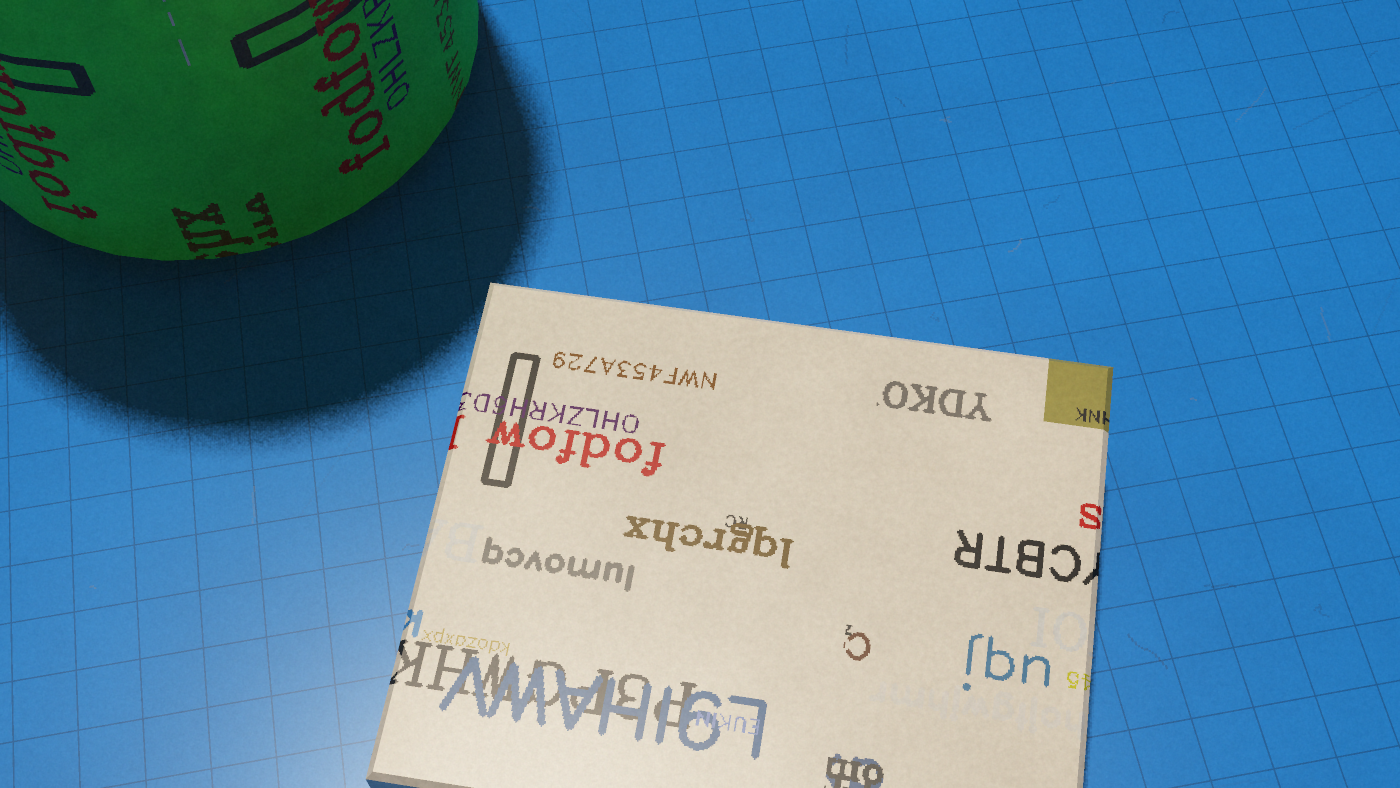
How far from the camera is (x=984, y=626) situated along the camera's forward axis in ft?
0.770

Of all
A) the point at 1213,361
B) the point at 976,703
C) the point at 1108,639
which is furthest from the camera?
the point at 1213,361

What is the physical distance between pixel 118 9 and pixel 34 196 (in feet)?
0.174

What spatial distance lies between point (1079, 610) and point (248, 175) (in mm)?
128

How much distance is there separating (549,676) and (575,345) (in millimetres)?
46

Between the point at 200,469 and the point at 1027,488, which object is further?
the point at 200,469

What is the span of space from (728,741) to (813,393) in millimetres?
48

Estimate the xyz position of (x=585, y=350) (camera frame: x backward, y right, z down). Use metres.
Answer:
(-0.253, -0.015, -0.006)

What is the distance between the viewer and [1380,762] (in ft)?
0.832

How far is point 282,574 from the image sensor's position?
0.878 feet

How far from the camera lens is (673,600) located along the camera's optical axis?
237 mm

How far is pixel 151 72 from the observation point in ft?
0.809

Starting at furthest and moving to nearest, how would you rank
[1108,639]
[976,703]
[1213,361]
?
[1213,361], [1108,639], [976,703]

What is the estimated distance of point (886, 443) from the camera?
247mm

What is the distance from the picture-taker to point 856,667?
23.2 cm

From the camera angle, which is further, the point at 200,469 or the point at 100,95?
the point at 200,469

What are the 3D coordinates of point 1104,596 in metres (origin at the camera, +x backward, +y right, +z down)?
(-0.265, 0.055, 0.028)

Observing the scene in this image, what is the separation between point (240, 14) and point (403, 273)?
0.058 m

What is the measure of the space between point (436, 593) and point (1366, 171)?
0.159m

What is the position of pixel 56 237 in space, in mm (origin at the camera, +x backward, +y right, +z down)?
(-294, -98, -24)

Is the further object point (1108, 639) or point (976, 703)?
point (1108, 639)

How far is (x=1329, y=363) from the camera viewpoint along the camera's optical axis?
0.924 ft

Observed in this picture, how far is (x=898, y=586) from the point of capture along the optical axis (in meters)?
0.237
